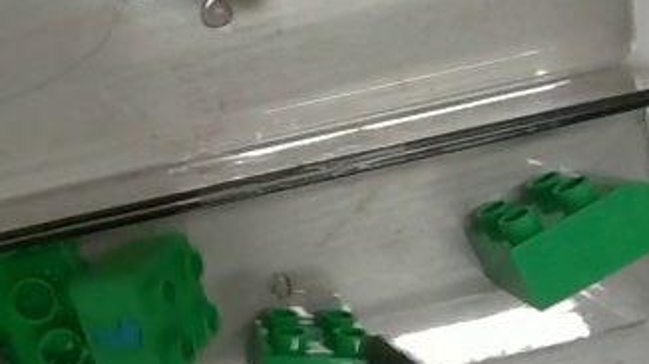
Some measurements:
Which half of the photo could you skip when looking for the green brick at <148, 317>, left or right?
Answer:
right
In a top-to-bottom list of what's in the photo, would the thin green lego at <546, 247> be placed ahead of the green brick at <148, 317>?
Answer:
yes
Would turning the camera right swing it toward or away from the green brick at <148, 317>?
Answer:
away from
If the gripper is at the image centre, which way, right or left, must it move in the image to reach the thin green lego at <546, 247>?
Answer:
right
